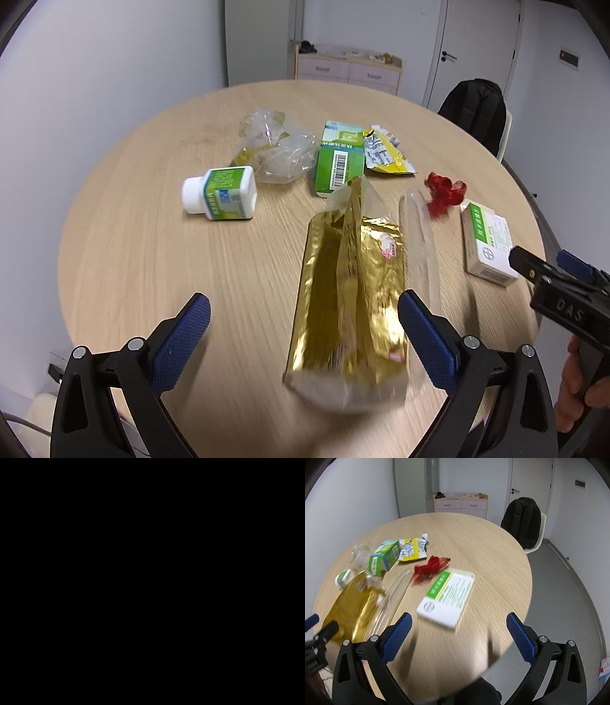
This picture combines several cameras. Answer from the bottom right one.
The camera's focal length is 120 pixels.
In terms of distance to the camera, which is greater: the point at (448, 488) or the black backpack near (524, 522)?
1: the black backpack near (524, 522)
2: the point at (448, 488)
2
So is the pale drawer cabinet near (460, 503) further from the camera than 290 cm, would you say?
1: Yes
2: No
2
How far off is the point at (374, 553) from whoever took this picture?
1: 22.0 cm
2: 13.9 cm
1
